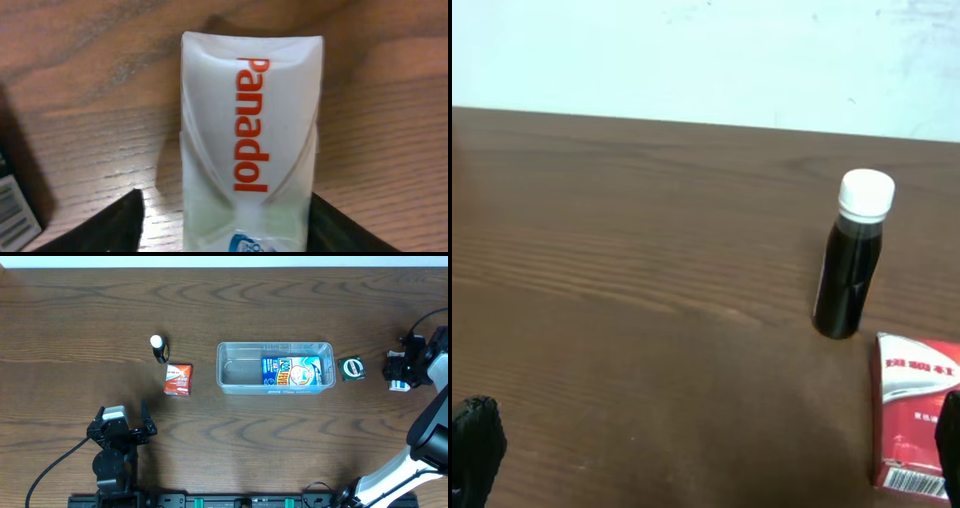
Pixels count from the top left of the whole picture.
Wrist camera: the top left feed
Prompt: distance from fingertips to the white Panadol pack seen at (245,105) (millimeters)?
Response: Estimated at 47 millimeters.

